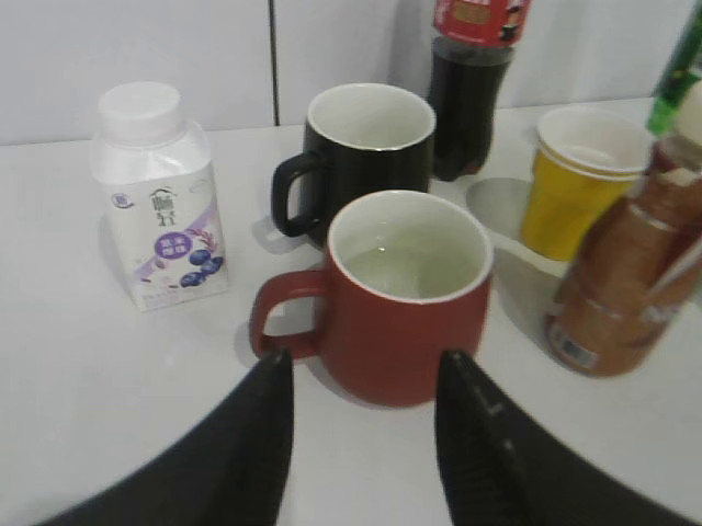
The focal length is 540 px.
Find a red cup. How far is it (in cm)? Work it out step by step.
Location: (400, 285)
Endpoints: (341, 383), (421, 192)
Apparent size = √((421 − 341)² + (383 − 192)²) = 207 px
True size ≈ 10.5 cm
Depth = focal length × true size / apparent size = 540 × 10.5 / 207 = 27.4 cm
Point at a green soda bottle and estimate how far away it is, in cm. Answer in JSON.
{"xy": [683, 71], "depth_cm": 32.9}
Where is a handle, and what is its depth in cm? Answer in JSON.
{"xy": [305, 284], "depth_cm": 24.8}
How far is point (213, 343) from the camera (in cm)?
30.2
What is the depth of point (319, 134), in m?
0.312
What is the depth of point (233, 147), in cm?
44.9
